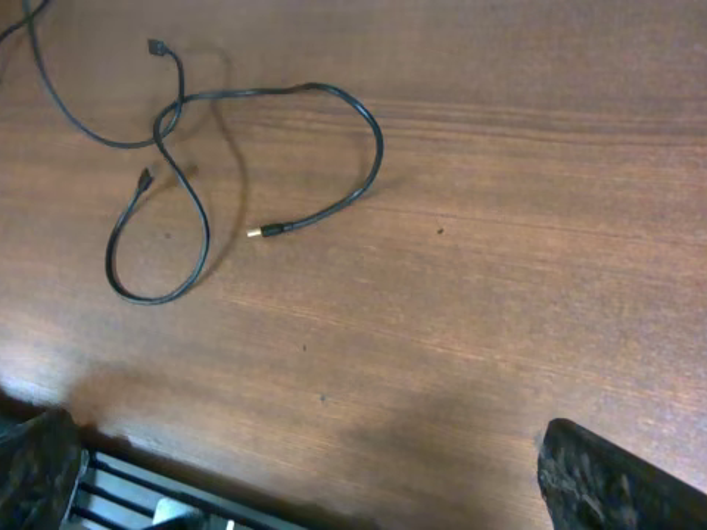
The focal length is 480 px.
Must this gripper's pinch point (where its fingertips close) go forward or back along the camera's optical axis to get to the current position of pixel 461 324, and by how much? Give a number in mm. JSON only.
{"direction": "forward", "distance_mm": 276}

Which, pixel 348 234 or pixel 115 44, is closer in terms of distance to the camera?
pixel 348 234

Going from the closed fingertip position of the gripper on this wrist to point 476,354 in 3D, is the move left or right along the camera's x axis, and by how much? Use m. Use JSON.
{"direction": "right", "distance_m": 0.098}

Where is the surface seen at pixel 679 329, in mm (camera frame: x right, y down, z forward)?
(216, 43, 336)

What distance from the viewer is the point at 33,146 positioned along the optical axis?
1.806ft

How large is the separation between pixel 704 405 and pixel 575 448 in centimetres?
30.2

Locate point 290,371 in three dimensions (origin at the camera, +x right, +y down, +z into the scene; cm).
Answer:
(-5.3, 8.8, 39.4)

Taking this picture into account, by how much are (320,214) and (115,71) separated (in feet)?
1.116

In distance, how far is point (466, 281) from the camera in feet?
1.242

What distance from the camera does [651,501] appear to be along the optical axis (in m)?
0.069

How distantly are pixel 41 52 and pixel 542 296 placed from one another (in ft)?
2.208

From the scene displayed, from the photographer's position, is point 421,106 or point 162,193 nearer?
point 421,106

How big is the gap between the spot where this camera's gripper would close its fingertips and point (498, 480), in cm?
28.8

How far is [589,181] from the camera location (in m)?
0.376

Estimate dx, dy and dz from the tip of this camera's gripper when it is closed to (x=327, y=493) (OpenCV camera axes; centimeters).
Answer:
(-1.2, 13.9, 26.7)

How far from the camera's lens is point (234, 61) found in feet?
1.650

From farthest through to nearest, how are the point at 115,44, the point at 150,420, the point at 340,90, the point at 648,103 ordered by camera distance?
1. the point at 115,44
2. the point at 340,90
3. the point at 150,420
4. the point at 648,103

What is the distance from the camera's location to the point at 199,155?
0.479m

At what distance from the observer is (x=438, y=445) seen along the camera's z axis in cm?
35.2

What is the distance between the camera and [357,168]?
42.9 centimetres

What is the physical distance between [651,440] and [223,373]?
0.317 metres

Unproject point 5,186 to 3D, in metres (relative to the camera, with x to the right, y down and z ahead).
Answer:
(-0.425, -0.096, 0.544)

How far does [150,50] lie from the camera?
53.9cm

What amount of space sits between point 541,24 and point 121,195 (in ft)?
1.429

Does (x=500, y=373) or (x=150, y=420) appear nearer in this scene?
(x=500, y=373)

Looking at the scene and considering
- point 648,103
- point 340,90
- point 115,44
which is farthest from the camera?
point 115,44

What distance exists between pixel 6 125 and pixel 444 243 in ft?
1.880
